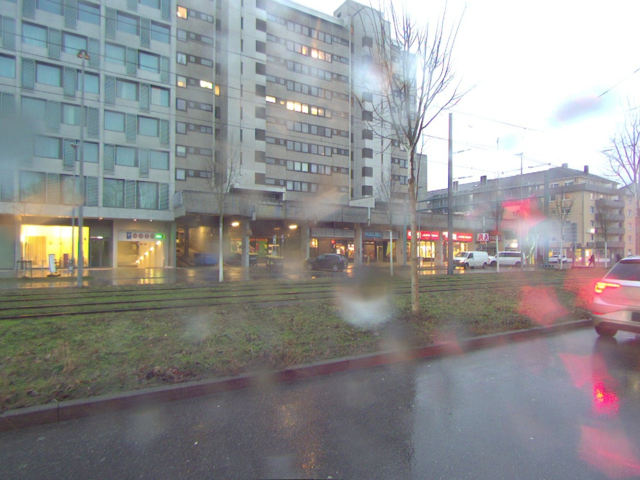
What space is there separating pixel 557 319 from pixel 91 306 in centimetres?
936

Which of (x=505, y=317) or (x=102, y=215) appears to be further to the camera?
(x=102, y=215)

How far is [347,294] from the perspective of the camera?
10976 mm

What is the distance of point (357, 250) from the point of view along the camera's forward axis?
4787cm

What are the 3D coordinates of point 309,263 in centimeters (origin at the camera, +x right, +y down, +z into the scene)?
(-109, 217, 3812)

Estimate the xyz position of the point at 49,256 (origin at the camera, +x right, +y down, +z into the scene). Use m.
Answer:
(-18.65, 1.06, 26.28)

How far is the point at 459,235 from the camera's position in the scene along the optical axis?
191ft

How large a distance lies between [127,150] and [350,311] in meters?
33.7

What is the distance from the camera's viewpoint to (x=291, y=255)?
49252 mm

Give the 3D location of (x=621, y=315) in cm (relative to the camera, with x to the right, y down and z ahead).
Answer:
(469, 114, 636)

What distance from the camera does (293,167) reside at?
5645 centimetres

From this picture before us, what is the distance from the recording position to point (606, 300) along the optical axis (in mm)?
6458

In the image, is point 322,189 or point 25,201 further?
point 322,189

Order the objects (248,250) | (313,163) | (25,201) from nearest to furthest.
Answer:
1. (25,201)
2. (248,250)
3. (313,163)

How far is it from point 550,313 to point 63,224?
3630 cm

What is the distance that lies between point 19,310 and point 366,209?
41.0 metres

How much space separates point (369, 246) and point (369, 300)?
152 ft

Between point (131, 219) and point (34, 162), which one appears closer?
point (34, 162)

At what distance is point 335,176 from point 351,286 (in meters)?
47.9

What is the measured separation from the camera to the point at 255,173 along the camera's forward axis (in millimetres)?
50506

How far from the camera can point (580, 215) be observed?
82214mm

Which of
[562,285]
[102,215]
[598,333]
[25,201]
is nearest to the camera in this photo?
[598,333]

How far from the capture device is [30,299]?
9227 millimetres
